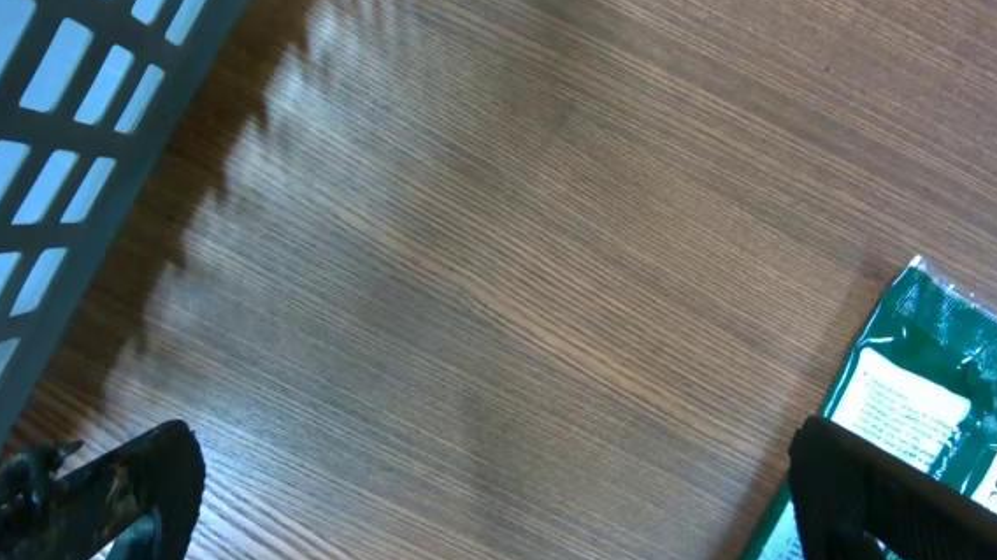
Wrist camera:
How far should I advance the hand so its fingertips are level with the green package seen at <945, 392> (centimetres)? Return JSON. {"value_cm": 12.8}
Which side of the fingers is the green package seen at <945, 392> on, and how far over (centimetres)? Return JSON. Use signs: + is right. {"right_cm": 19.9}
